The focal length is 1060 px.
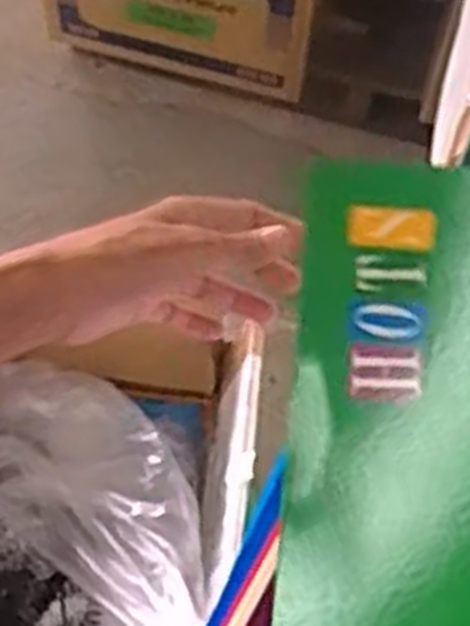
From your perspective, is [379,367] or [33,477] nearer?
[379,367]

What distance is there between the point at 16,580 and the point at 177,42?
3.089 feet

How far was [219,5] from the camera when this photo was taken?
135.5 cm

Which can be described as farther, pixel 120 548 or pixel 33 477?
pixel 33 477

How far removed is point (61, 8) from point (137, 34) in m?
0.112

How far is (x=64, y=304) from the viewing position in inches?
17.68

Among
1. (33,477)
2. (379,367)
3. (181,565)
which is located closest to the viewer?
(379,367)

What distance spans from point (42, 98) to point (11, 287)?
121.3 cm

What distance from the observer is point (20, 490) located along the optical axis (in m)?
0.728

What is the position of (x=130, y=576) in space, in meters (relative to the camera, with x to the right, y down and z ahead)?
(-0.064, 0.157, 0.644)

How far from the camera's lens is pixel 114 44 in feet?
4.928

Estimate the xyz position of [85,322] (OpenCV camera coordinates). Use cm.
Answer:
(-6.6, 0.4, 46.5)

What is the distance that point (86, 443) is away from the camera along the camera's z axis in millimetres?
711

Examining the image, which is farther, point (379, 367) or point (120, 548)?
point (120, 548)

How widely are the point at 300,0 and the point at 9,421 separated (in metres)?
0.792

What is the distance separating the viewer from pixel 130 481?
2.260ft

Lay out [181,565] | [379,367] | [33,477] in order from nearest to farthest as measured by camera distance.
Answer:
1. [379,367]
2. [181,565]
3. [33,477]

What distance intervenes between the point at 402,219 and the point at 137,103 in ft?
4.516

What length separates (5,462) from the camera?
72.1cm

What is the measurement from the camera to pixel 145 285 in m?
0.461

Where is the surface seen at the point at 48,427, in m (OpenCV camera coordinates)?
(-0.128, 0.077, 0.723)

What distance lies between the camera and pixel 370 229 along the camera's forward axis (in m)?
0.249

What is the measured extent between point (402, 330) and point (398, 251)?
0.061ft
